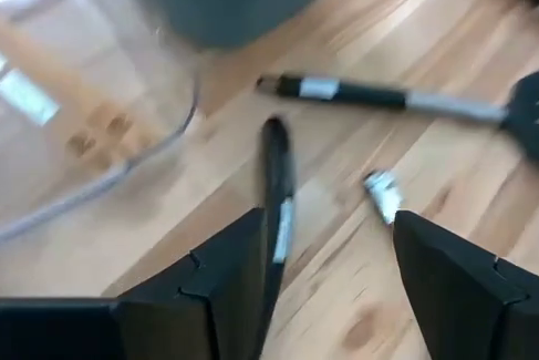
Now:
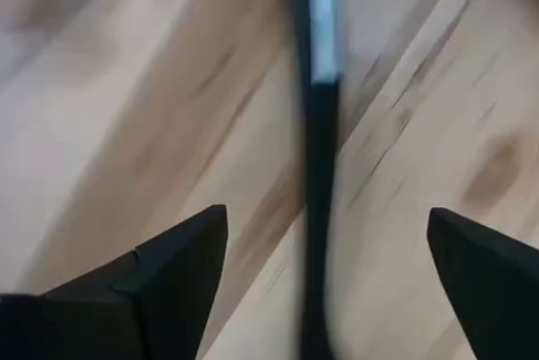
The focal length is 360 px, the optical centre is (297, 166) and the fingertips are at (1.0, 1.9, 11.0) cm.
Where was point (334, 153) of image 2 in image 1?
[275, 298]
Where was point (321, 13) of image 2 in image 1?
[284, 224]
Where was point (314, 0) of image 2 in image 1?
[282, 215]
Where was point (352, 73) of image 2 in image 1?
[292, 255]
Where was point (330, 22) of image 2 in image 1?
[287, 229]
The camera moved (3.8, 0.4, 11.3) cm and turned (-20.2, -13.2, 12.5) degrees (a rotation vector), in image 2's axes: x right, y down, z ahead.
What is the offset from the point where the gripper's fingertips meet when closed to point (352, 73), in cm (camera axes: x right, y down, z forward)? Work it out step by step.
Same point in image 1: (292, 255)
Lens distortion: small
Without the rotation = (292, 255) rotated by (20.2, 13.2, -12.5) degrees = (381, 117)
Shift in y = 117 − 73 = 44 px
Pixels from centre = 117 − 166 = -49 px
Depth = (focal length × move down − pixels from centre × move ahead) / shift = (360 × 0.4 − (-49) × 11.3) / 44 = (144 − (-553.7)) / 44 = 697.7 / 44 = 15.9 cm
Right of the camera = (x − centre x) × depth / focal length = (352 − 297) × 15.9 / 360 = 2.4 cm
Down from the camera = (y − centre y) × depth / focal length = (73 − 166) × 15.9 / 360 = -4.1 cm
Offset = (right, down, depth) − fingertips = (2.4, -4.1, 15.9) − (1.0, 1.9, 11.0) = (1.4, -6.0, 4.9) cm
If I closed now, would that point be between the fingertips? no
